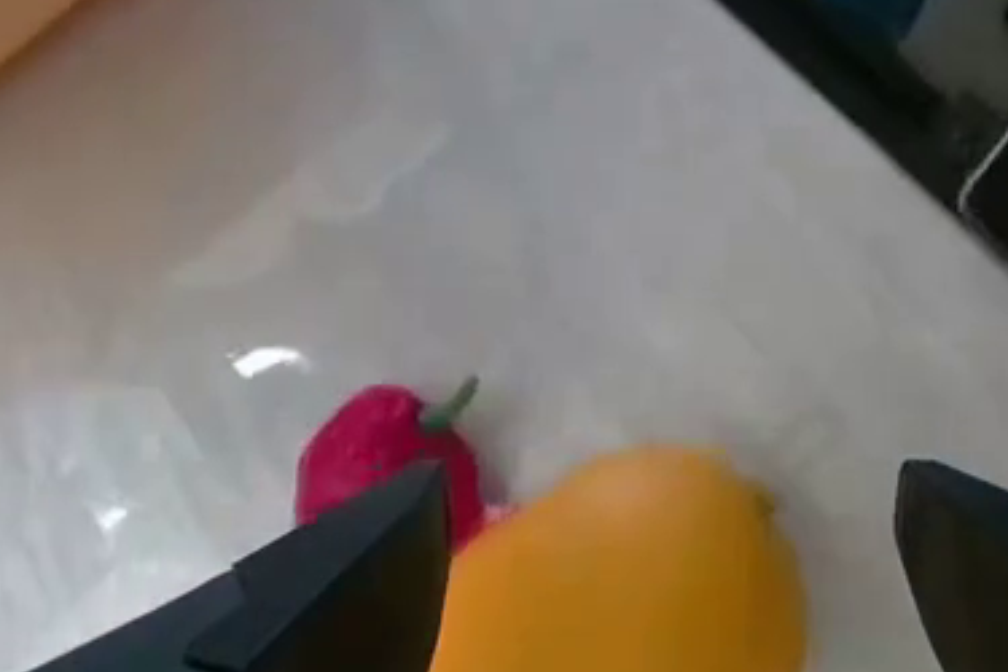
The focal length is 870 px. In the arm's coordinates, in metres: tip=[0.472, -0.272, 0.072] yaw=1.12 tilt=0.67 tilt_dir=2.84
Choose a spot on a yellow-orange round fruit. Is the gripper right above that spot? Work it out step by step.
Yellow-orange round fruit: at (598, 649)
Where the gripper would land: (689, 535)
Gap right in the image ≈ -0.013 m
Gap up in the image ≈ -0.016 m
Image right, in the arm's axes = (cos(yaw), sin(yaw)) = (cos(1.12), sin(1.12)) = (0.436, 0.900)
Image up, in the arm's axes = (-sin(yaw), cos(yaw)) = (-0.900, 0.436)
Move = gap right × image right + gap up × image up = -0.013 × (0.436, 0.900) + (-0.016) × (-0.900, 0.436) = (0.009, -0.019) m
Target = tip + move = (0.472, -0.272) + (0.009, -0.019) = (0.481, -0.291) m
Distance to move = √(0.009² + (-0.019)²) = 0.021 m
Lined up (within 0.02 m)? 0.021 ≥ 0.02, so no
